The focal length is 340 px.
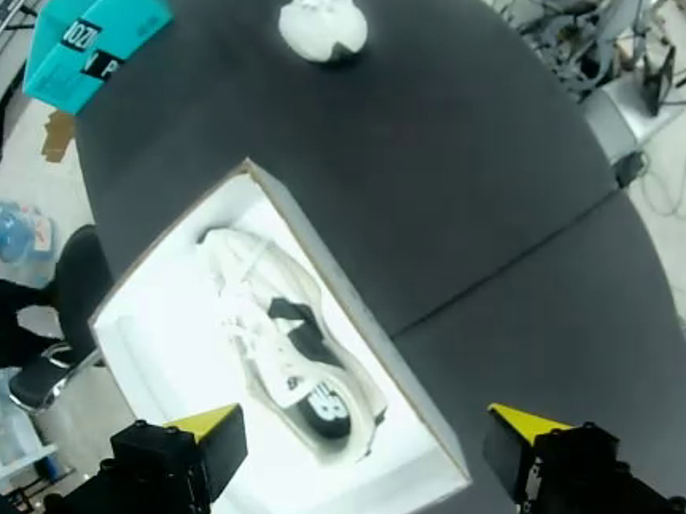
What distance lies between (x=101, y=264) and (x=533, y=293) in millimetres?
902

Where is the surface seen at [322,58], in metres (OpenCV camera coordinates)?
(-0.030, -0.250, 0.369)

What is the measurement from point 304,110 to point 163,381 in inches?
15.92

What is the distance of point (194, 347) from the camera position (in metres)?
0.398

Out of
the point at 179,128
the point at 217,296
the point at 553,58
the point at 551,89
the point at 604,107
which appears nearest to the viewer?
the point at 217,296

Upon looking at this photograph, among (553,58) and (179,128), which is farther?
(553,58)

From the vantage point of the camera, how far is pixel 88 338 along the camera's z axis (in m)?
0.691

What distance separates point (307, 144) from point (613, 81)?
1.069 meters

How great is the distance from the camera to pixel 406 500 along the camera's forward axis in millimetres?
277

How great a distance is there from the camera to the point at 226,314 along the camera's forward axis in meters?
0.304

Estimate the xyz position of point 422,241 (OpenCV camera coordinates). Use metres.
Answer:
(0.089, -0.018, 0.369)

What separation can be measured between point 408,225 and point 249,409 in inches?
11.76

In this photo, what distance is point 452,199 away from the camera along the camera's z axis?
1.201ft

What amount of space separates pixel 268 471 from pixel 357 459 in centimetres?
17.6

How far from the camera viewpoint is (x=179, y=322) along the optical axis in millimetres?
403

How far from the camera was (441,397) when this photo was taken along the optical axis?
0.356 m

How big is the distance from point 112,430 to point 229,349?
1748mm

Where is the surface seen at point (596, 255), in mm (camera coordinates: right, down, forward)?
(313, -8, 333)

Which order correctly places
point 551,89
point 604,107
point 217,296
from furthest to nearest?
point 604,107 → point 551,89 → point 217,296

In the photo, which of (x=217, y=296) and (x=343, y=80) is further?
(x=343, y=80)

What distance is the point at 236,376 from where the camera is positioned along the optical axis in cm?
30.1

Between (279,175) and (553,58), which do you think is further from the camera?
(553,58)

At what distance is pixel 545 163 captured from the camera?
13.76 inches
